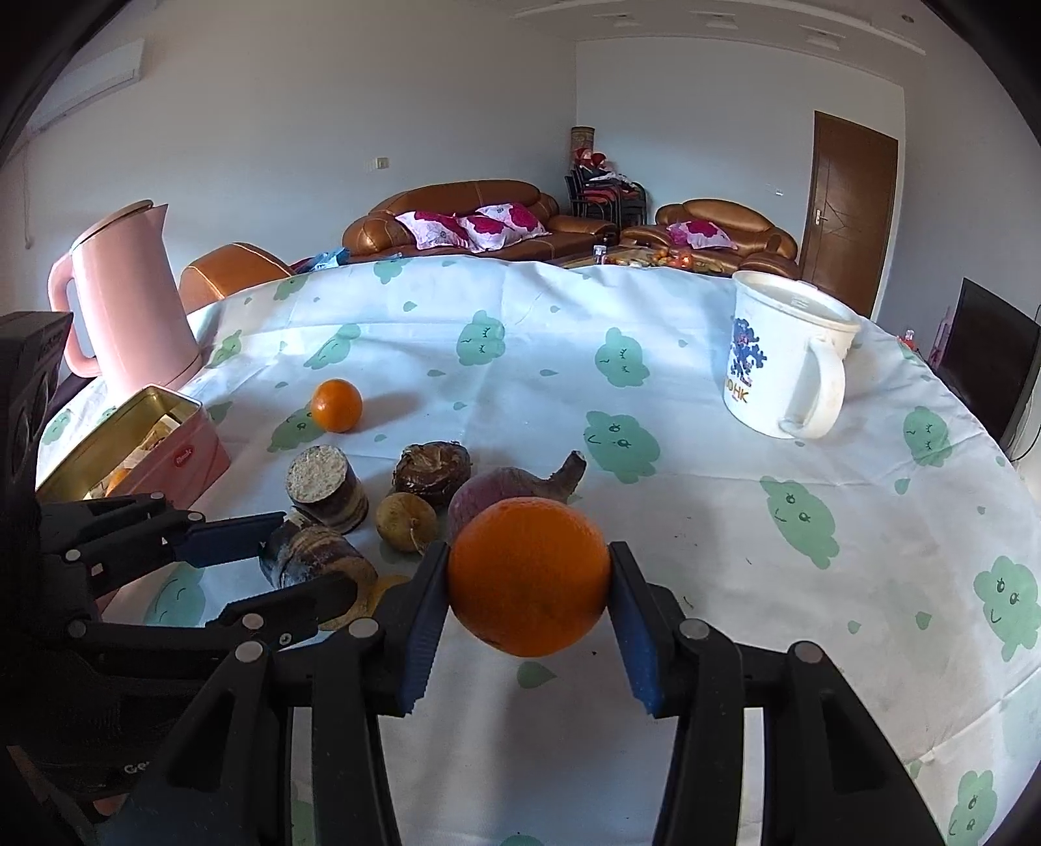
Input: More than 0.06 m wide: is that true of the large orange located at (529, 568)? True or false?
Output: False
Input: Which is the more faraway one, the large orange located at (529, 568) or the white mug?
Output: white mug
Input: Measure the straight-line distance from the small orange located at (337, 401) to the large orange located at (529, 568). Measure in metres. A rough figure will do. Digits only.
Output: 0.19
